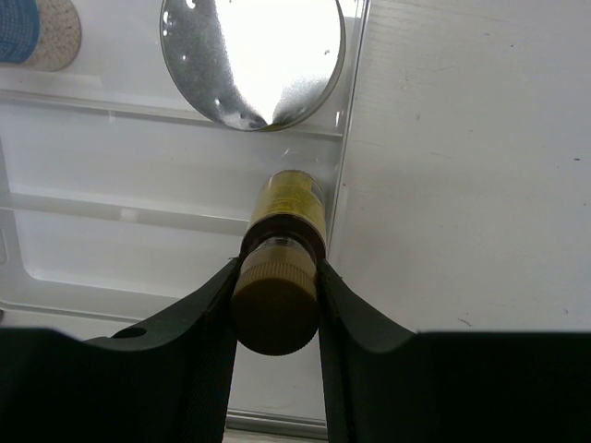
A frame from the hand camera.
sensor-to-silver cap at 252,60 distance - 11.2 centimeters.
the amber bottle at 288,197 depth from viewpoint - 17.2 centimeters.
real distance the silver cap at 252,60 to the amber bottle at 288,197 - 7.2 centimeters.
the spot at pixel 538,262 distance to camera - 30.5 centimeters.
